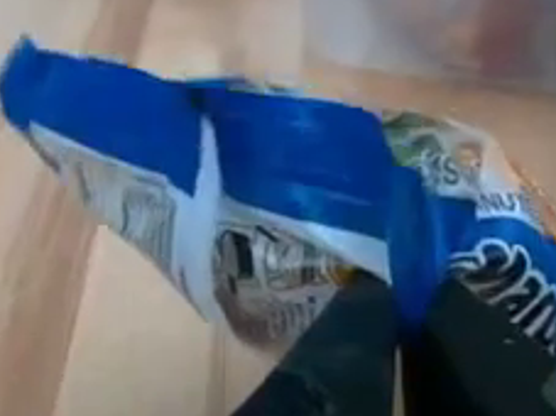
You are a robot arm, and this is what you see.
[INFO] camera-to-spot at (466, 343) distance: 7.9cm
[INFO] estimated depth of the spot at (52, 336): 24.1cm
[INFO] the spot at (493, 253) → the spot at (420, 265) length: 1.8cm
